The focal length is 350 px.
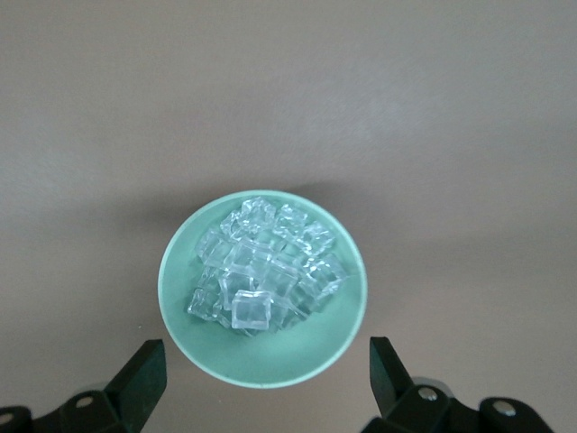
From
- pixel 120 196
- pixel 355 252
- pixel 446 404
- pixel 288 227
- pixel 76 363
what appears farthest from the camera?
pixel 76 363

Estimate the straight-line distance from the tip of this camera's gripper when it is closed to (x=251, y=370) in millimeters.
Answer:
92

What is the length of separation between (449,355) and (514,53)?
0.239 metres

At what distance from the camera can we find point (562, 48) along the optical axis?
0.823ft

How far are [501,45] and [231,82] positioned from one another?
0.198 metres

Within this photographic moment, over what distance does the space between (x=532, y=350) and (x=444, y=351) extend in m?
0.074

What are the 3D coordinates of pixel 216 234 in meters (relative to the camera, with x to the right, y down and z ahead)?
(-0.051, 0.011, 0.243)

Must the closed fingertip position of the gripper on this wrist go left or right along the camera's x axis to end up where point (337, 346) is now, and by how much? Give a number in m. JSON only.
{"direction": "right", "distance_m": 0.042}

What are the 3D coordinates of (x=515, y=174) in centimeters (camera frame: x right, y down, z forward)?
(17.2, -3.3, 26.5)

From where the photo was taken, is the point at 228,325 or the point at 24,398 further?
the point at 24,398

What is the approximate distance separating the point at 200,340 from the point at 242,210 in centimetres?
9.6

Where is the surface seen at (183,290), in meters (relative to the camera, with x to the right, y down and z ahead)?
(-0.074, 0.051, 0.241)

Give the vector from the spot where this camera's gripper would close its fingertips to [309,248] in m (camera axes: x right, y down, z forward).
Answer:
(0.024, -0.038, 0.081)

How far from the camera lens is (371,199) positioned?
10.53 inches

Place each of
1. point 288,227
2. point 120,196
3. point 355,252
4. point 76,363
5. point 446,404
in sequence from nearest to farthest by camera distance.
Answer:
point 446,404 < point 355,252 < point 288,227 < point 120,196 < point 76,363

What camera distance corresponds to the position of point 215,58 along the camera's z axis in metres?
0.251

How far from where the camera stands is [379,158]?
262 millimetres

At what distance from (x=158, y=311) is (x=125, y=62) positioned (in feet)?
0.628

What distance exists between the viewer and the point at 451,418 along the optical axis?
3.84 inches

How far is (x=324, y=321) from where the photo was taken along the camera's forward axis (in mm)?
252

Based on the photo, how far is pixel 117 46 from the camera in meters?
0.249

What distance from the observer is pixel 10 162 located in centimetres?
26.2

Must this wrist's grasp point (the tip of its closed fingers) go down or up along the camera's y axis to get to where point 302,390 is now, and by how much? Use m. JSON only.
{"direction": "down", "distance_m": 0.086}

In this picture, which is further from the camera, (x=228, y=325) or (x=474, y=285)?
(x=474, y=285)

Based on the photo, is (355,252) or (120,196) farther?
(120,196)

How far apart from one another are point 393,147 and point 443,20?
0.095 metres

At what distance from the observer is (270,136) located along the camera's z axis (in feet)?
0.852
